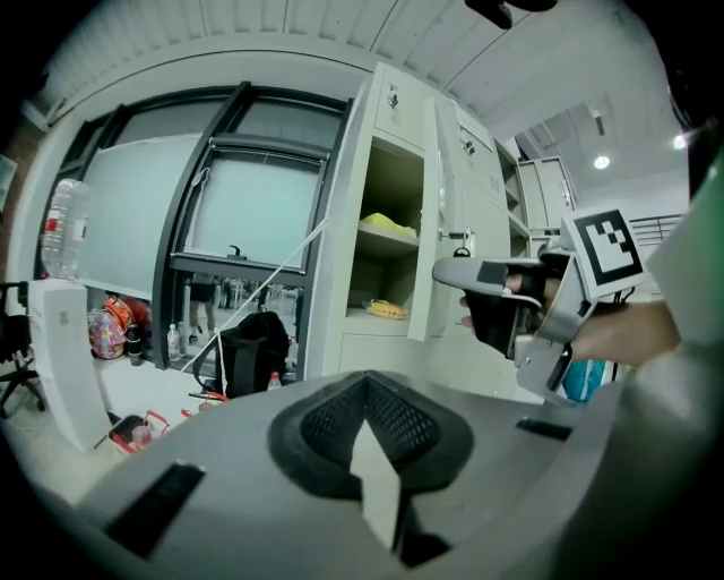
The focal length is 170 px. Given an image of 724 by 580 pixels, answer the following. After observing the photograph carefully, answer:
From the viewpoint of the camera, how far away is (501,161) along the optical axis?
653 mm

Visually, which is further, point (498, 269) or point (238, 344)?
point (238, 344)

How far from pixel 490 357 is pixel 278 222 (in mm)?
1231

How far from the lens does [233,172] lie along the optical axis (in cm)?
83.6

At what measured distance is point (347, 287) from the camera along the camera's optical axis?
12.17 inches

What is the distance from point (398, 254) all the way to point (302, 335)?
0.718m

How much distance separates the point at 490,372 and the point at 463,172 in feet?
2.199

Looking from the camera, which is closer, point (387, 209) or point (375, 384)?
point (375, 384)

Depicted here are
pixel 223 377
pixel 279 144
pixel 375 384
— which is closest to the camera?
pixel 375 384

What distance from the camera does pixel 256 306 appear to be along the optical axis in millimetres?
947

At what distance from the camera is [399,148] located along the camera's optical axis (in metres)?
0.357

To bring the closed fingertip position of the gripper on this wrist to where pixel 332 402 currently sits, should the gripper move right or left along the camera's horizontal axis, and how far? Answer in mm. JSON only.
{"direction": "left", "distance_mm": 23}

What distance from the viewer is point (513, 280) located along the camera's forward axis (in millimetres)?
114

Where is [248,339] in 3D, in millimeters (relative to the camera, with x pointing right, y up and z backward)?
(-532, -247, -694)

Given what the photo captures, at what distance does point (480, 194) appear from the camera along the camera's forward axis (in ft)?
1.495

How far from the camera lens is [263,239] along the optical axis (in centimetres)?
92.0

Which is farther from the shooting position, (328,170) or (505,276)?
(328,170)

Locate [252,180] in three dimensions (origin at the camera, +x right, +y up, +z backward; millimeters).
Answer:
(-705, 685, -886)

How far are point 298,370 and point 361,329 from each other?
32.76 inches

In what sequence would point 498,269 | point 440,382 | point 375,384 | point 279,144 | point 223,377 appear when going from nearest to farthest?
1. point 375,384
2. point 498,269
3. point 440,382
4. point 223,377
5. point 279,144

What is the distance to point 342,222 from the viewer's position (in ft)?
1.033

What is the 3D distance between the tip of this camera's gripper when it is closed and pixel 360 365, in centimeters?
22.8

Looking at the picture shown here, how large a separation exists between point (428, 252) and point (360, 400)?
0.547ft

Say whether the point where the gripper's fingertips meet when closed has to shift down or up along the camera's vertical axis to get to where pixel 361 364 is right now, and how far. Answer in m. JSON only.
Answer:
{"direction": "down", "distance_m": 0.098}

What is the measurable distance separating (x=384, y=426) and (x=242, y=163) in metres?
1.437

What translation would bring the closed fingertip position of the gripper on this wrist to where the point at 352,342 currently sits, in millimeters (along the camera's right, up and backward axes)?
(-26, -52, -200)

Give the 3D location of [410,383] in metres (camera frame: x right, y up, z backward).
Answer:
(0.028, -0.058, -0.091)
